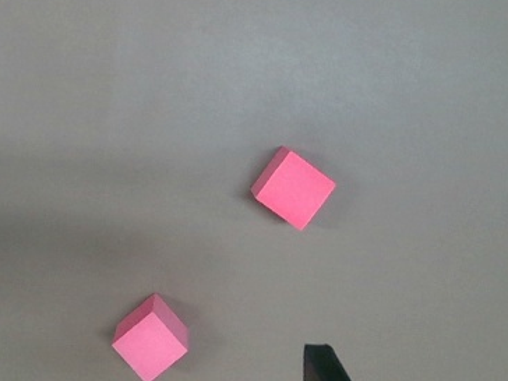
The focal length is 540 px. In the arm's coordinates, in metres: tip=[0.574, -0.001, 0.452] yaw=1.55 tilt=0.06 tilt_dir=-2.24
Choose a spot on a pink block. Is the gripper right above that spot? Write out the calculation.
Pink block: at (151, 342)
Spot straight below the gripper: (186, 180)
Error right in the picture ≈ -0.039 m
Error up in the picture ≈ -0.167 m
Picture right, in the arm's axes = (cos(yaw), sin(yaw)) = (cos(1.55), sin(1.55)) = (0.021, 1.000)
Picture up, in the arm's axes = (-sin(yaw), cos(yaw)) = (-1.000, 0.021)
Move = error right · picture right + error up · picture up = -0.039 · (0.021, 1.000) + (-0.167) · (-1.000, 0.021) = (0.166, -0.043) m
Goal = tip + move = (0.574, -0.001) + (0.166, -0.043) = (0.740, -0.044) m
Distance to move = √(0.166² + (-0.043)²) = 0.171 m
Lined up (within 0.02 m)? 0.171 ≥ 0.02, so no
